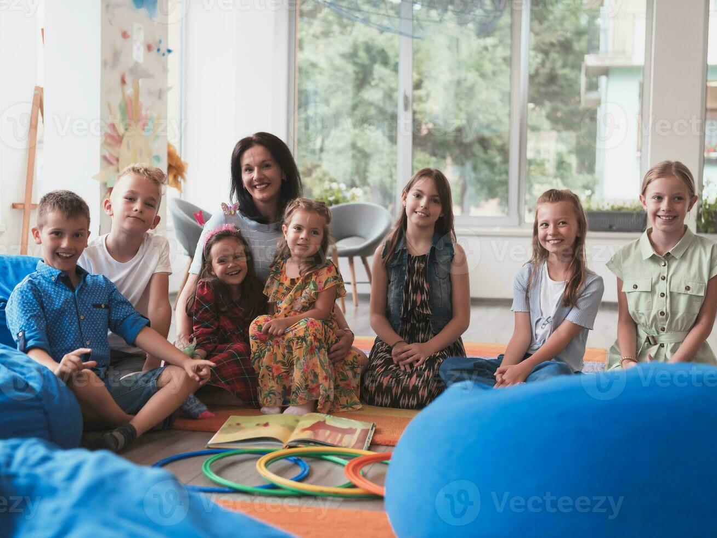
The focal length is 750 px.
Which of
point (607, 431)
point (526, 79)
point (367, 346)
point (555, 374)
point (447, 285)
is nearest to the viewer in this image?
point (607, 431)

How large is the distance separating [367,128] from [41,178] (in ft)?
9.24

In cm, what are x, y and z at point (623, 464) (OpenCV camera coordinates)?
(40, 30, 114)

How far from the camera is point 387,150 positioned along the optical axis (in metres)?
6.26

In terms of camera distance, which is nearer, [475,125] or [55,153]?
[55,153]

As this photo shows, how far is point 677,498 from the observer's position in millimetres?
1149

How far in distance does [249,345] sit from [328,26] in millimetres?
4470

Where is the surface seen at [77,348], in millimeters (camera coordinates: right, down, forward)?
(-763, 216, 2032)

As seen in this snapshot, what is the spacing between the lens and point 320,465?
72.2 inches

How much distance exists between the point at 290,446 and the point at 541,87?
189 inches

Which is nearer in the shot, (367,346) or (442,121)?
(367,346)

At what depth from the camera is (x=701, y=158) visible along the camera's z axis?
5.63 m

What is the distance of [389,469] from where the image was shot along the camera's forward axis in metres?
1.36

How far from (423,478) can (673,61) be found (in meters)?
5.23

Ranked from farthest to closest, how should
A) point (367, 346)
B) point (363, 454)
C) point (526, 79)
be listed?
point (526, 79) → point (367, 346) → point (363, 454)

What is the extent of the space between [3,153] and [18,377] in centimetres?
270

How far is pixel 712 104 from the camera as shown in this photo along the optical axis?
226 inches

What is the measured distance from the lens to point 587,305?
2.29 meters

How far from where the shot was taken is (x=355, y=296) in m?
5.33

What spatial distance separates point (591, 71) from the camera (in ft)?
19.5

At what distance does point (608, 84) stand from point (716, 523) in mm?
5298

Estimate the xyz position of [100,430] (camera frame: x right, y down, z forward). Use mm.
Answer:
(-703, 441, 2045)

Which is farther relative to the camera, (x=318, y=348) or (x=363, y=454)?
(x=318, y=348)
